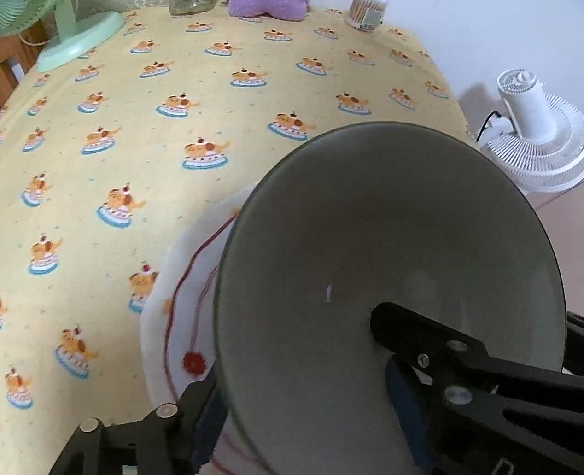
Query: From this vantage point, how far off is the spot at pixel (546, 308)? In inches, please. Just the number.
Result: 3
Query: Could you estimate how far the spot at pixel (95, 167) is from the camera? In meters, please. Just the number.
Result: 0.21
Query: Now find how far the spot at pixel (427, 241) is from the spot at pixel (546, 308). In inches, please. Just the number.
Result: 3
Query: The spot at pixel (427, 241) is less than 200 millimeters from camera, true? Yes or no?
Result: yes
